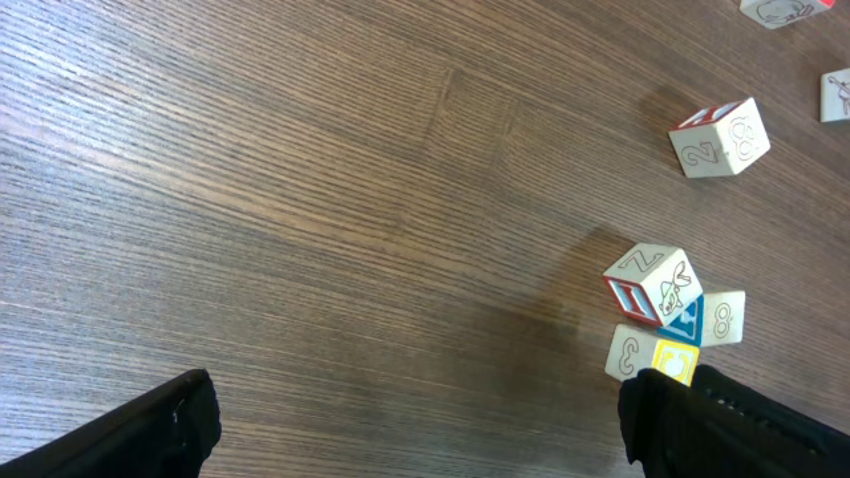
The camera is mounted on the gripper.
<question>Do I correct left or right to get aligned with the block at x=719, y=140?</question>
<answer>Right.</answer>
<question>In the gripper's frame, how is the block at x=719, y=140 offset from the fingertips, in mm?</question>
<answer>149 mm to the right / 22 mm up / 147 mm forward.</answer>
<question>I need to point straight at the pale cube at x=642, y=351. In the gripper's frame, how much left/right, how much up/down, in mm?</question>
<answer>110 mm to the right / 74 mm down.</answer>
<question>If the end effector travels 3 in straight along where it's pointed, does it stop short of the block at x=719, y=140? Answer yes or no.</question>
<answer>Yes.</answer>
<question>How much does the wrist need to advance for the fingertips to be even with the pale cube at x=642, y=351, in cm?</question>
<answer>10.1 cm.</answer>
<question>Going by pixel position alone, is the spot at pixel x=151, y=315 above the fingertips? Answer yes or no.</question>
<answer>Yes.</answer>
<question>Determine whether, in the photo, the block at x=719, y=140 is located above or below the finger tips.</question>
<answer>Above.</answer>
